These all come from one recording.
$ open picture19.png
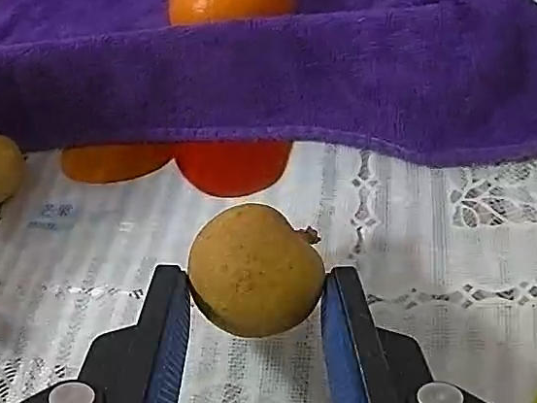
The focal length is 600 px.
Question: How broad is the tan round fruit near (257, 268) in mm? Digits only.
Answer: 27

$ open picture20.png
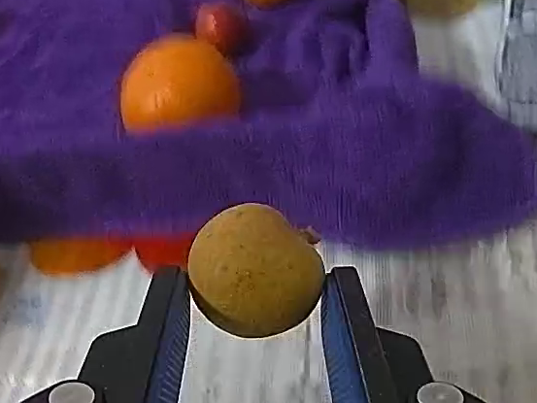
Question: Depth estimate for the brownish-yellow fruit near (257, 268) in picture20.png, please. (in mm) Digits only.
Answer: 110

